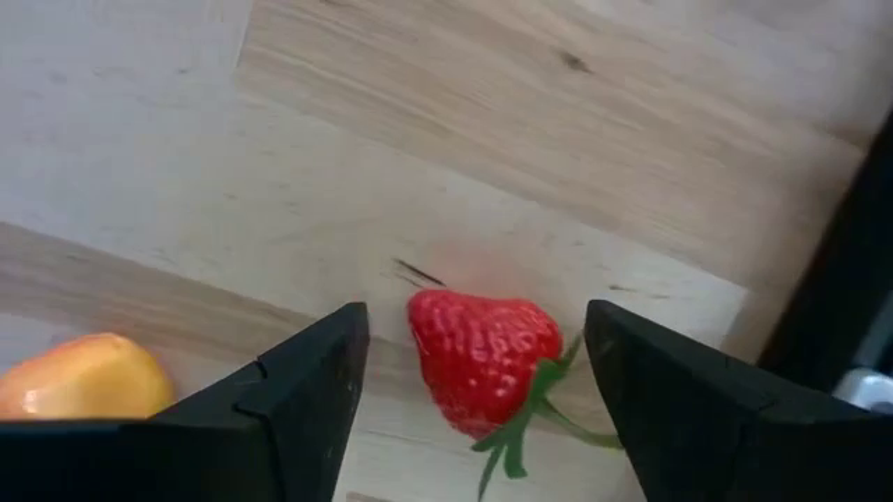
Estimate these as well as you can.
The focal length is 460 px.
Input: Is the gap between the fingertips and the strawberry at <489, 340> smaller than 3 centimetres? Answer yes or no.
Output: yes
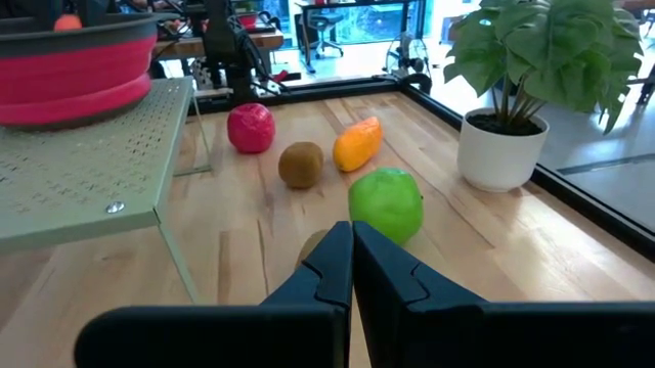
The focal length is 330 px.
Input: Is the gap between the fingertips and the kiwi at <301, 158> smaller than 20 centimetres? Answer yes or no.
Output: no
